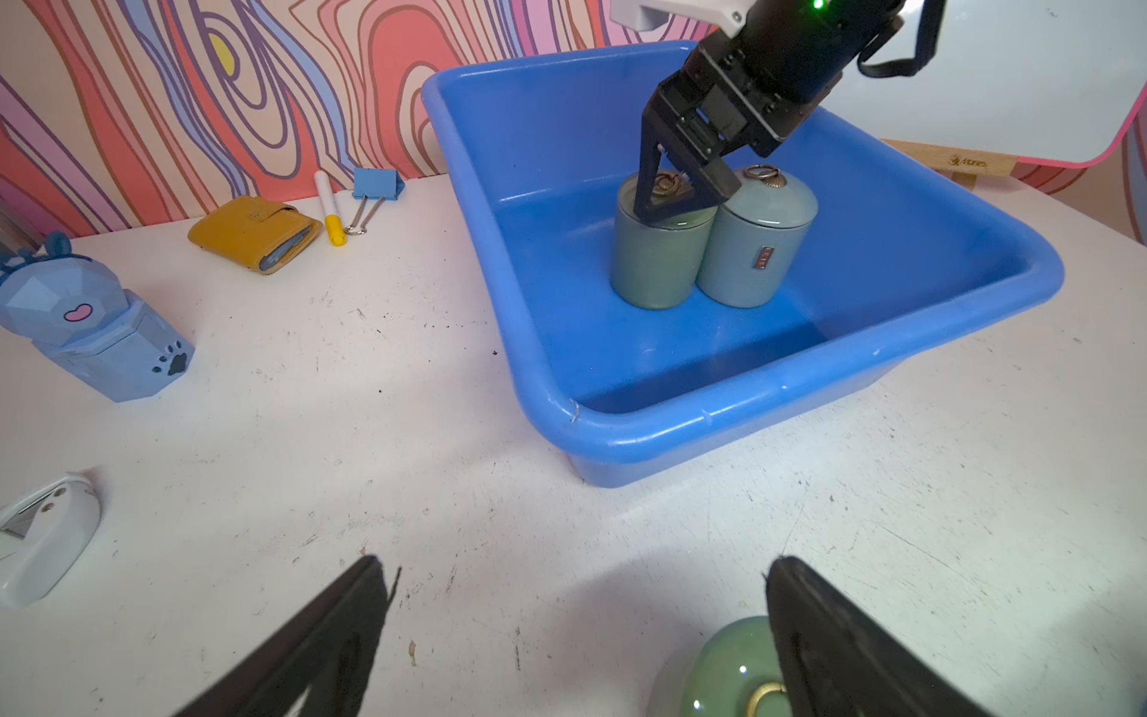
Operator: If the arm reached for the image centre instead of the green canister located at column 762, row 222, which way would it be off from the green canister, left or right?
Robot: left
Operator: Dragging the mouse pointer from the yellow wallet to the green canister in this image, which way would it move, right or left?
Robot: right
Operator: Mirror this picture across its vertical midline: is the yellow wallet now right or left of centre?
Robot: right
